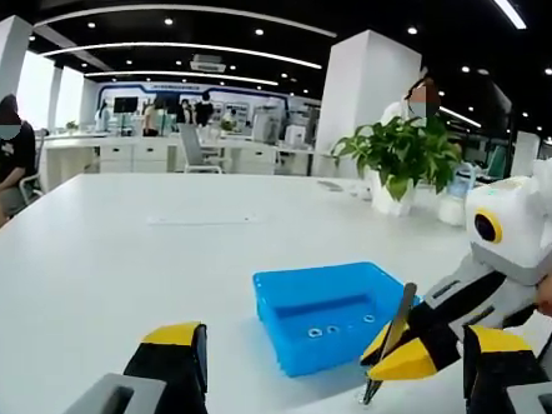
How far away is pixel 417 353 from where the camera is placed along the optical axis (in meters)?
0.136

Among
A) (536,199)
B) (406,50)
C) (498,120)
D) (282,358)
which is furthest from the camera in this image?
(406,50)

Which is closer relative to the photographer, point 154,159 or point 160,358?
point 160,358

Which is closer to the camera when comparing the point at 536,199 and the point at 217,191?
the point at 536,199

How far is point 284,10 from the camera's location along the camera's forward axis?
2.801m

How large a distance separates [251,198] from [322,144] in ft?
9.676

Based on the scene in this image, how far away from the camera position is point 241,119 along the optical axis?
4.932 m

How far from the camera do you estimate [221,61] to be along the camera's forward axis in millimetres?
4628

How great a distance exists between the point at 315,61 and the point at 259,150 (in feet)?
8.734

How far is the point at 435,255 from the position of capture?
0.484m

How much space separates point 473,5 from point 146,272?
3.096 m

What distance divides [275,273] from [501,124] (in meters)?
2.010

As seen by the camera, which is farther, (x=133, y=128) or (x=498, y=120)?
(x=133, y=128)

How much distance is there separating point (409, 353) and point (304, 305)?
0.614 feet

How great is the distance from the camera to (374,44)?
2653mm

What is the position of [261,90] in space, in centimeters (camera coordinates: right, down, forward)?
(-36.6, -225.2, 483.1)

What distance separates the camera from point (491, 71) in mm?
2488

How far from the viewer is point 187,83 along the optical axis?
15.585 ft

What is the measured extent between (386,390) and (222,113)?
5.224 m

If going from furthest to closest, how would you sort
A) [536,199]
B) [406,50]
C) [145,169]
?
[406,50] > [145,169] > [536,199]

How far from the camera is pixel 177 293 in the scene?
1.081ft

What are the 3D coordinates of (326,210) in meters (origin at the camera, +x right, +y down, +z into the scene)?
(0.145, 0.011, 0.748)

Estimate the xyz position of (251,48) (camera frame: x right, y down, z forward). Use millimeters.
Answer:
(-588, -2820, 4146)
